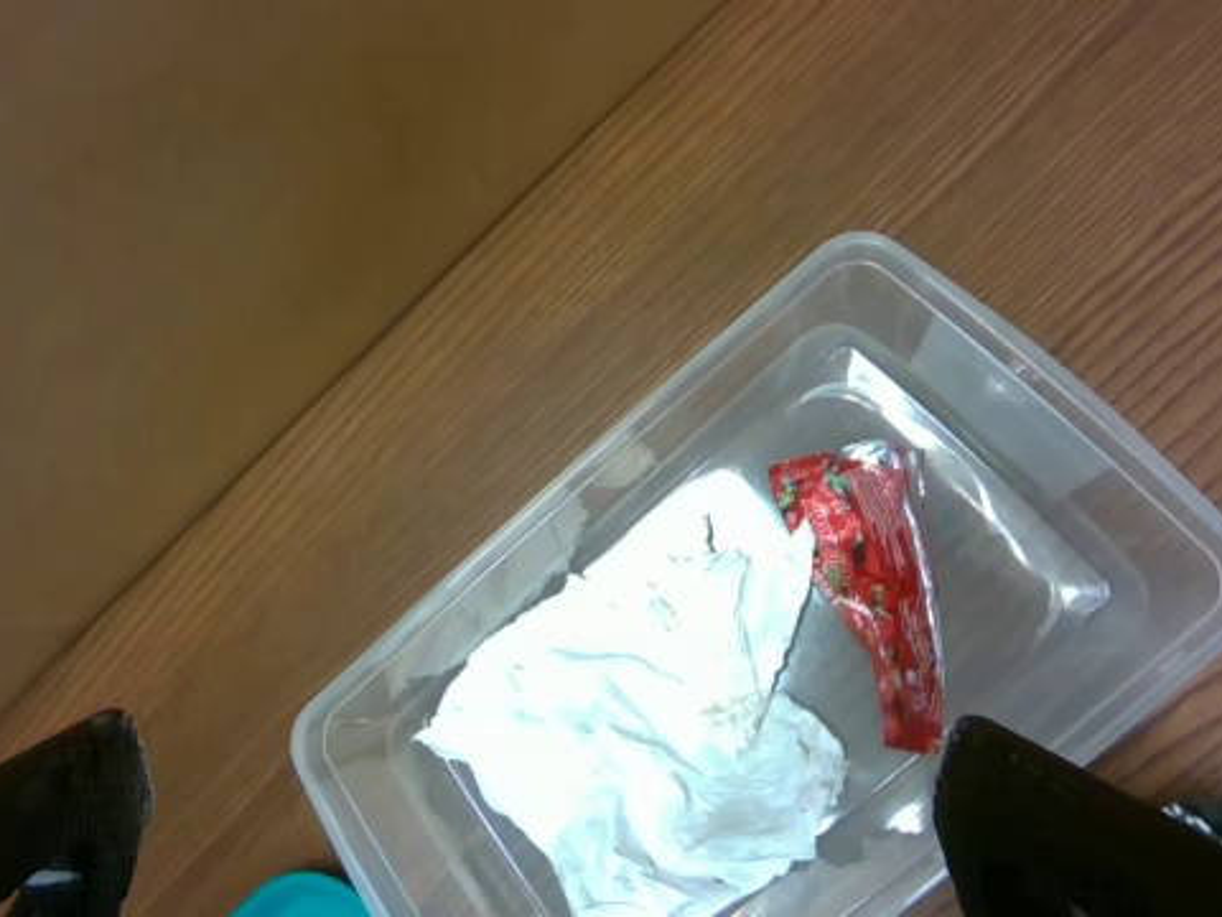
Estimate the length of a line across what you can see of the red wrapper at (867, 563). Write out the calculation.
True size ≈ 12.9 cm
Edge pixels: (840, 453), (914, 749)
Apparent size = √((914 − 840)² + (749 − 453)²) = 305 px
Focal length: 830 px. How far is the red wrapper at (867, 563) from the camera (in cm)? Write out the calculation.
Depth = focal length × true size / apparent size = 830 × 12.9 / 305 = 35.1 cm
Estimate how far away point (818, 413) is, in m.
0.40
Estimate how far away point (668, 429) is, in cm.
36.1
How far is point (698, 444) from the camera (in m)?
0.42
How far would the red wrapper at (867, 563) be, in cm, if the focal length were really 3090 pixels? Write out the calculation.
Depth = focal length × true size / apparent size = 3090 × 12.9 / 305 = 130.7 cm
